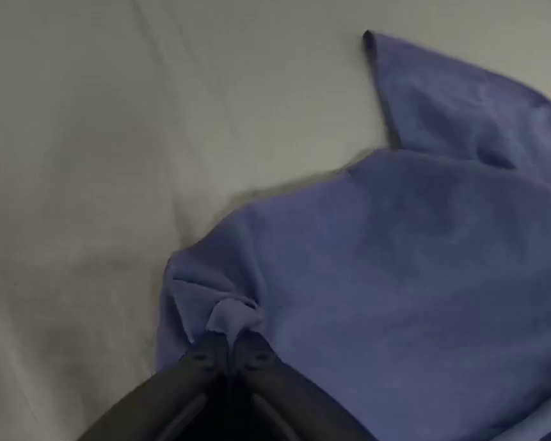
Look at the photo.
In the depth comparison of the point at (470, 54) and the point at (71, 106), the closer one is the point at (71, 106).
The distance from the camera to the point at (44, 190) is 13.1 centimeters.
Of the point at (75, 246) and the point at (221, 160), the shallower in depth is the point at (75, 246).
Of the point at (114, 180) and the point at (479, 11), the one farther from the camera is the point at (479, 11).
